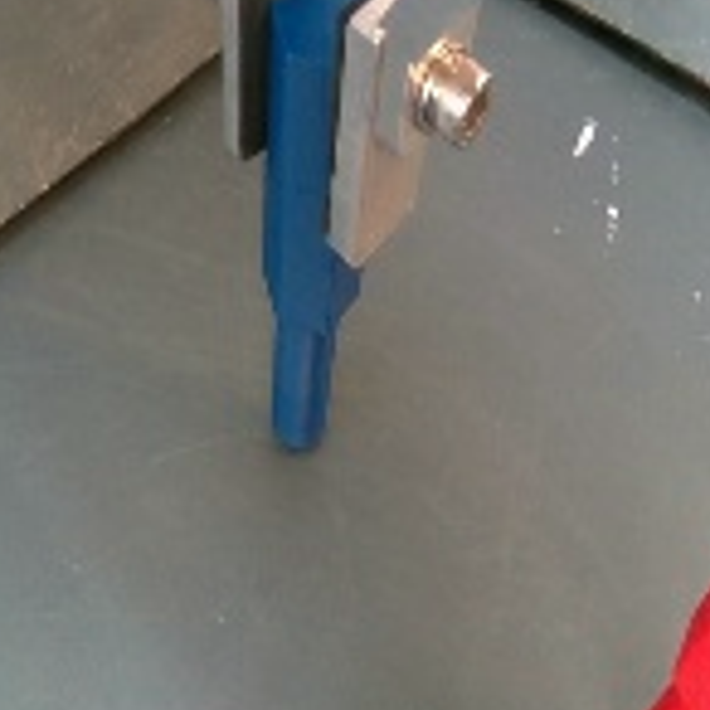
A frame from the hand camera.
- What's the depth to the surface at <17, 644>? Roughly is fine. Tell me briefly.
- Approximately 180 mm.
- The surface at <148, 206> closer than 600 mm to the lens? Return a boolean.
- true
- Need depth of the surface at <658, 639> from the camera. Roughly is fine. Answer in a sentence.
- The camera is 192 mm from the surface at <658, 639>.
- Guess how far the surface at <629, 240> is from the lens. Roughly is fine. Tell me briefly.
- 254 mm from the camera.
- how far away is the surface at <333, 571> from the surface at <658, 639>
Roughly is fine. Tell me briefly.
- About 78 mm.
